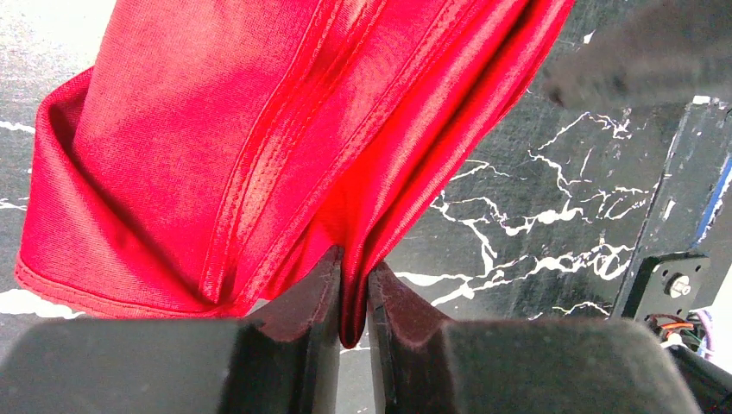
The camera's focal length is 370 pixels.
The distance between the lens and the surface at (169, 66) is 122 millimeters.
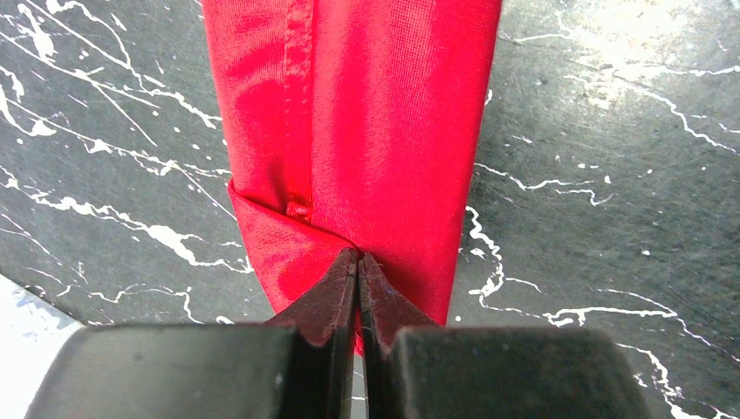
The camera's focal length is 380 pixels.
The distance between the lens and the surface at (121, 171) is 174 millimeters.
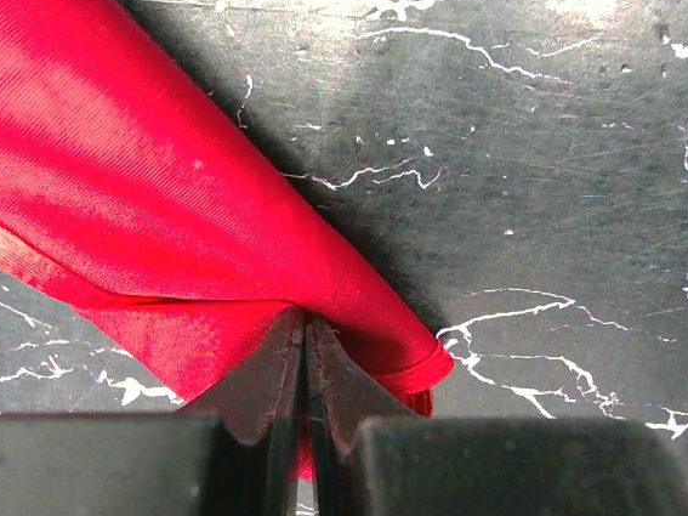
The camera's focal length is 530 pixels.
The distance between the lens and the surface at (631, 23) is 111 millimeters.
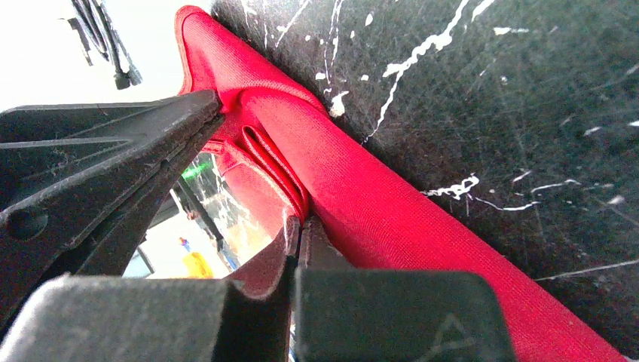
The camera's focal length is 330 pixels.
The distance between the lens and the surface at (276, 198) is 146 millimeters.
